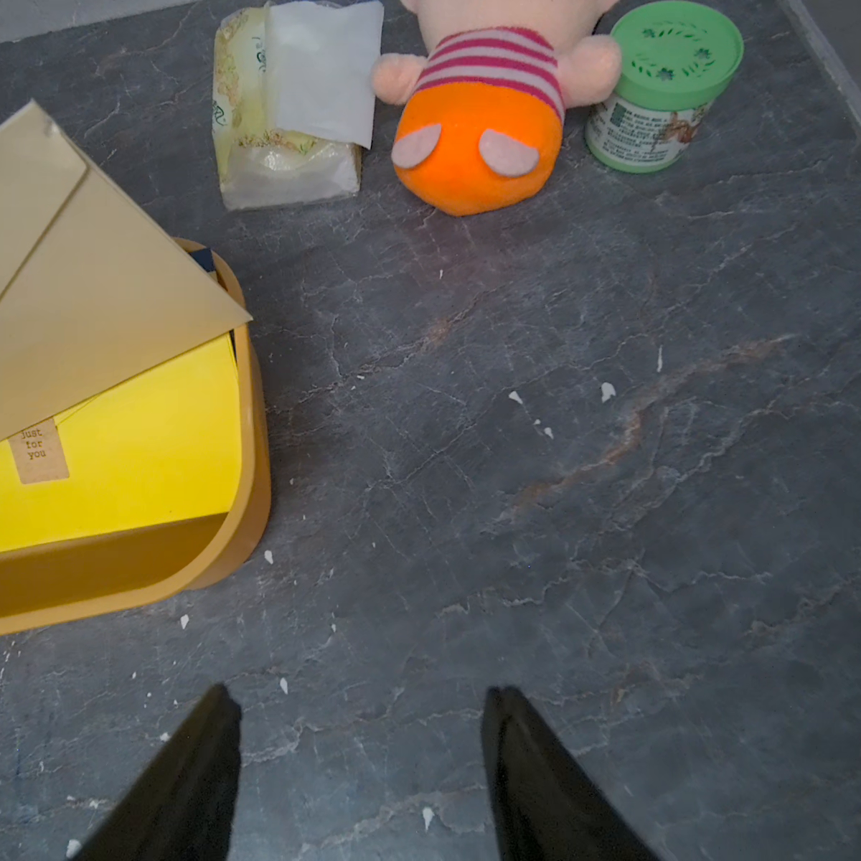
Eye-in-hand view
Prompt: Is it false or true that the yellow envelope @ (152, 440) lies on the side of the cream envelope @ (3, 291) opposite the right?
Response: false

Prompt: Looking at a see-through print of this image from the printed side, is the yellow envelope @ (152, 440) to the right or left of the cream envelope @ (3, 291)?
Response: right

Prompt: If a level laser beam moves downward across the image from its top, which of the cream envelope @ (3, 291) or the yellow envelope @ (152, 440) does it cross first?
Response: the cream envelope

